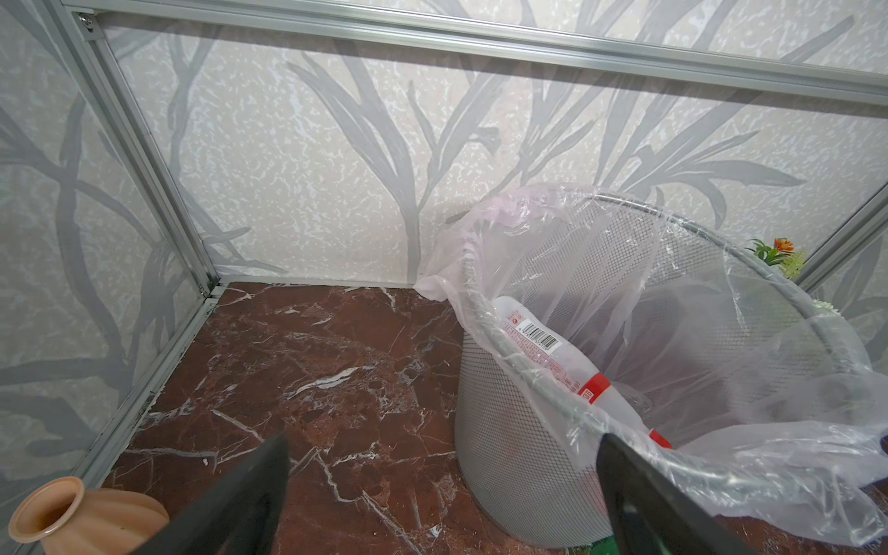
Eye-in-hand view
> Where the bin at (495, 447) is the reference, is the loose liner bag at (792, 480) right or left of it in the photo?
a) right b) left
a
> Which vertical direction in image space decreases the gripper's distance from the loose liner bag at (792, 480)?
a) up b) down
b
> Toward the bin at (495, 447): does the loose liner bag at (792, 480) go closer to the camera or farther from the camera?
a) farther b) closer
a
